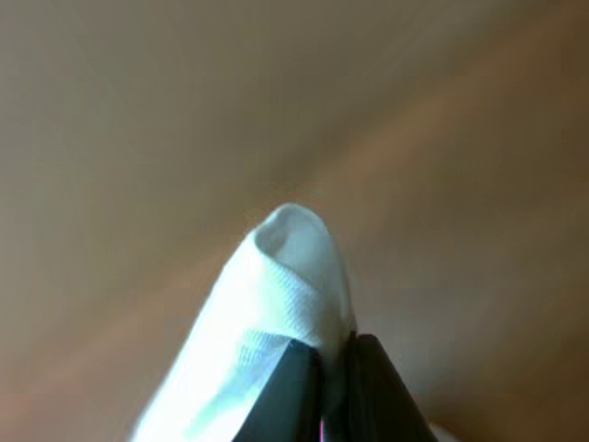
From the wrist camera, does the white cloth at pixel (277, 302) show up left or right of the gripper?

The answer is left.

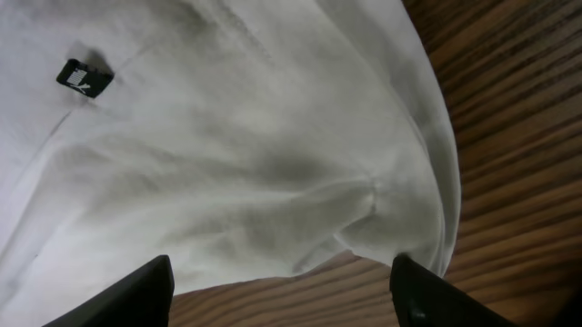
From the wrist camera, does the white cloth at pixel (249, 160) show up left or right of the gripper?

The answer is left.

